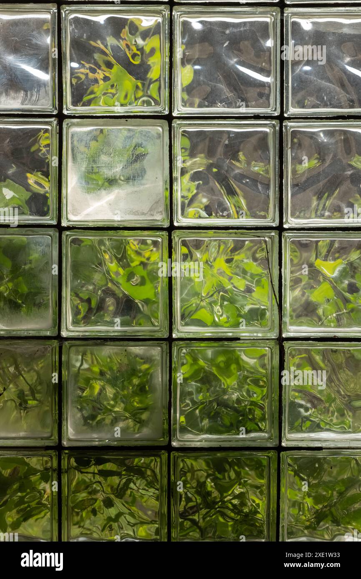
Q: Depth reading at the square glass block seen at [114, 59]?
A: 28.9 inches
Q: Determine whether the green-tinted glass block seen at [225, 393] is positioned at a distance of less than 20 inches from the camera. Yes or no?
A: no
Q: Work out how far the green-tinted glass block seen at [225, 393] is from the square glass block seen at [114, 59].
A: 24.7 inches
Q: what depth is the surface at [283, 115] at
A: 29.3 inches
